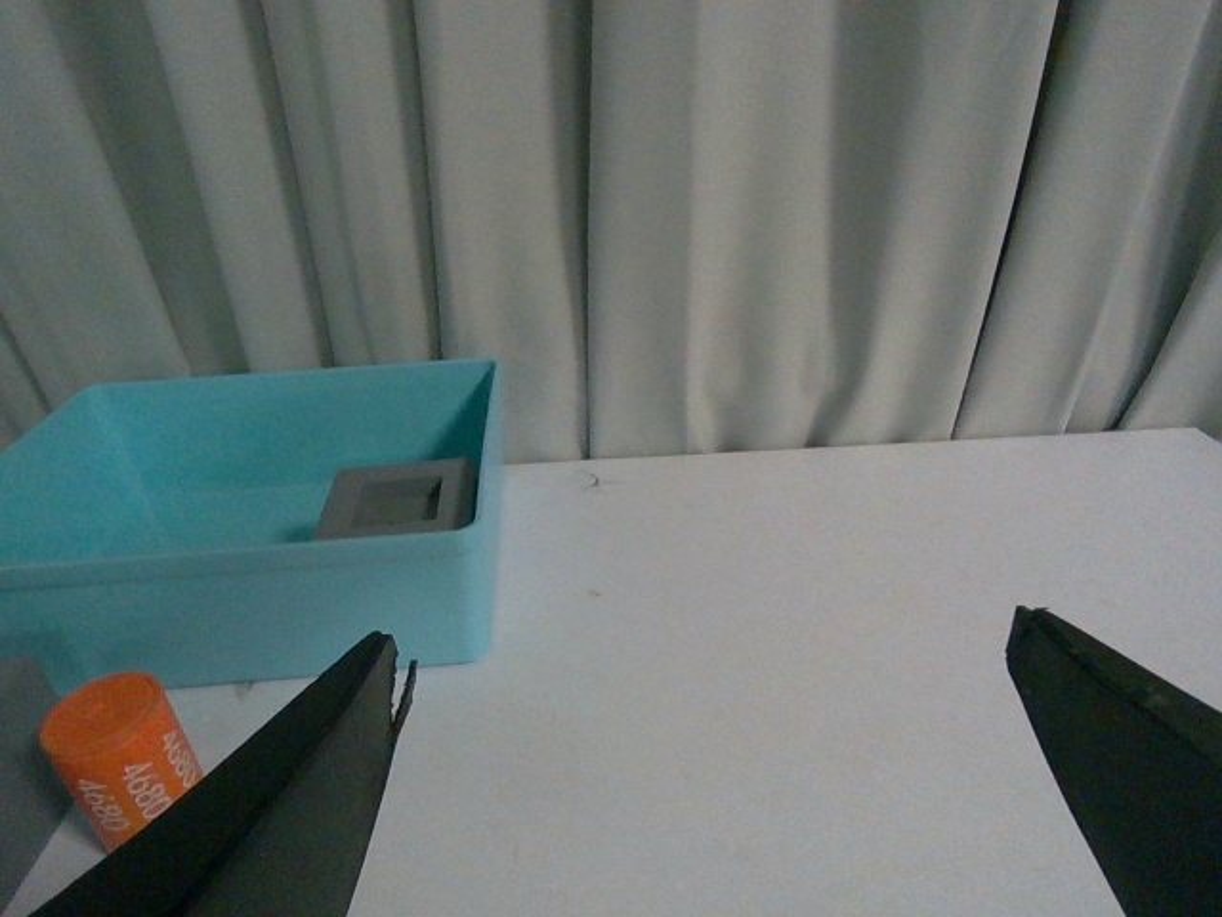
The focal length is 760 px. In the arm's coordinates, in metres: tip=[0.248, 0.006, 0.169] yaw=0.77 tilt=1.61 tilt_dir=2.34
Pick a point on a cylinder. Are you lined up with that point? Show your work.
Cylinder: at (121, 755)
Going straight down, the gripper lands: below the image
Error right in the image: about -0.227 m
Error up in the image: about 0.151 m
Image right, in the arm's axes = (cos(yaw), sin(yaw)) = (cos(0.77), sin(0.77)) = (0.718, 0.696)
Image up, in the arm's axes = (-sin(yaw), cos(yaw)) = (-0.696, 0.718)
Move = error right * image right + error up * image up = -0.227 * (0.718, 0.696) + 0.151 * (-0.696, 0.718) = (-0.268, -0.050) m
Goal = tip + move = (0.248, 0.006) + (-0.268, -0.050) = (-0.020, -0.044) m
Distance to move = sqrt((-0.268)^2 + (-0.050)^2) = 0.273 m
Lined up (within 0.02 m)? 0.273 >= 0.02, so no
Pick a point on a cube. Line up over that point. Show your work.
Cube: at (398, 501)
Going straight down, the gripper lands: below the image
Error right in the image: about -0.149 m
Error up in the image: about 0.336 m
Image right, in the arm's axes = (cos(yaw), sin(yaw)) = (cos(0.77), sin(0.77)) = (0.718, 0.696)
Image up, in the arm's axes = (-sin(yaw), cos(yaw)) = (-0.696, 0.718)
Move = error right * image right + error up * image up = -0.149 * (0.718, 0.696) + 0.336 * (-0.696, 0.718) = (-0.341, 0.138) m
Goal = tip + move = (0.248, 0.006) + (-0.341, 0.138) = (-0.093, 0.144) m
Distance to move = sqrt((-0.341)^2 + 0.138^2) = 0.368 m
Lined up before moving (within 0.02 m)? 0.368 >= 0.02, so no
